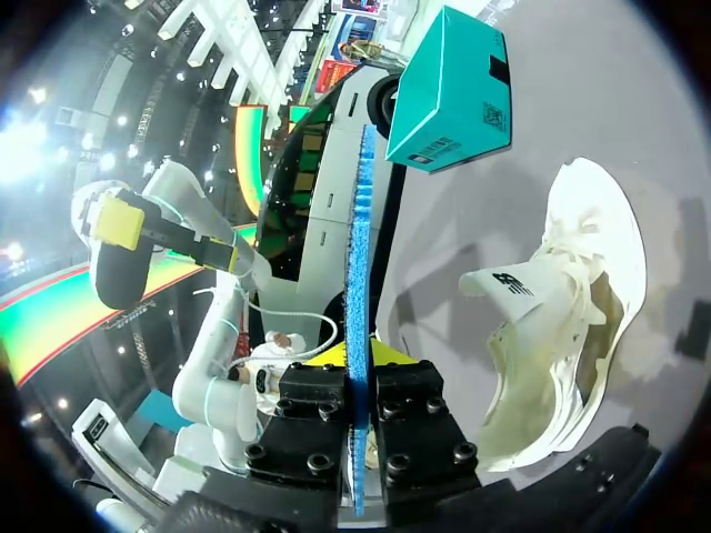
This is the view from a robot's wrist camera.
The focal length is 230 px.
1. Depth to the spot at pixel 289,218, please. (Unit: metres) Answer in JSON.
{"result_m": 2.572}
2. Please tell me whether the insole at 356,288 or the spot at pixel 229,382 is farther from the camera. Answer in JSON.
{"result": "spot at pixel 229,382"}
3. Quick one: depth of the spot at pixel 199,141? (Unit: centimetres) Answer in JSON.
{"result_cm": 431.8}
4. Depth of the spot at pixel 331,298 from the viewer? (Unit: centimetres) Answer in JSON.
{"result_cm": 274.2}
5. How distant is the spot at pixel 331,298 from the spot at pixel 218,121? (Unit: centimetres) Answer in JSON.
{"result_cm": 524.6}
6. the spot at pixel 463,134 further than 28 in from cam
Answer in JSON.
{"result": false}
